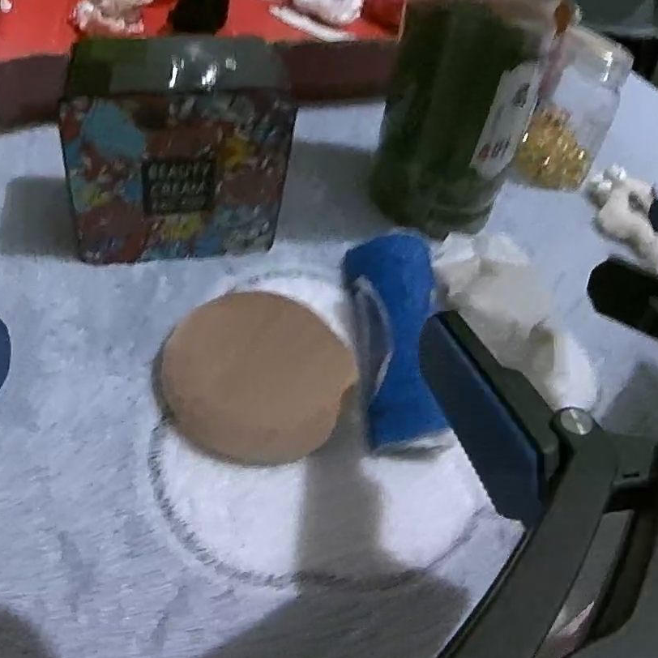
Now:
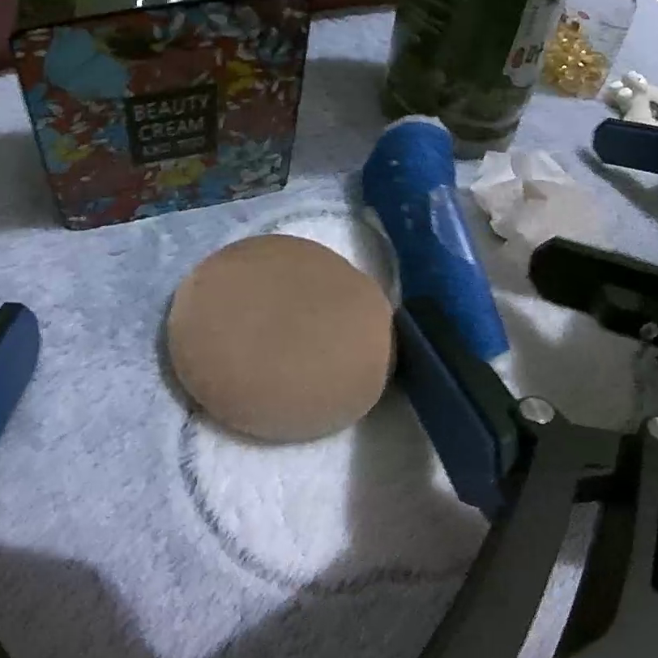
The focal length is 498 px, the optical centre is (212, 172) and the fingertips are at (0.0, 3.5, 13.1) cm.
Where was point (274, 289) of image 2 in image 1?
[252, 333]
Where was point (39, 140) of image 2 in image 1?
[69, 184]
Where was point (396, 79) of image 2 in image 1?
[380, 165]
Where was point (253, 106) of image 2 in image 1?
[245, 178]
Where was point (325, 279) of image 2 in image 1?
[295, 329]
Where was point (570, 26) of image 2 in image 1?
[554, 123]
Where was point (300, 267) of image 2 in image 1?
[276, 318]
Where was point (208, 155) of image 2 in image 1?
[207, 214]
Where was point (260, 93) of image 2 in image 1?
[252, 168]
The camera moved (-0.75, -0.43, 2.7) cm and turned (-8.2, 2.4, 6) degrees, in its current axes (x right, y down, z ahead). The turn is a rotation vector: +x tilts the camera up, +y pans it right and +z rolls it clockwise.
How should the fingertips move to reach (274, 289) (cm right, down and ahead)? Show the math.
In image 1: (252, 333)
Lens distortion: too large to triangulate
Depth ≈ 11.3 cm
Right of the camera = (x − centre x) × depth ÷ focal length = (274 − 212) × 11.3 ÷ 498 = 1.4 cm
Down from the camera = (y − centre y) × depth ÷ focal length = (289 − 172) × 11.3 ÷ 498 = 2.7 cm
Offset = (right, down, depth) − fingertips = (1.4, 2.7, 11.3) − (0.0, 3.5, 13.1) = (1.4, -0.8, -1.8) cm
Between the fingers? maybe
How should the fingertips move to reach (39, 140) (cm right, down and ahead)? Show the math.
In image 1: (69, 184)
Lens distortion: too large to triangulate
Depth ≈ 11.3 cm
Right of the camera ≈ -4.1 cm
Down from the camera ≈ -0.8 cm
Offset = (right, down, depth) − fingertips = (-4.1, -0.8, 11.3) − (0.0, 3.5, 13.1) = (-4.1, -4.3, -1.8) cm
Between the fingers? no
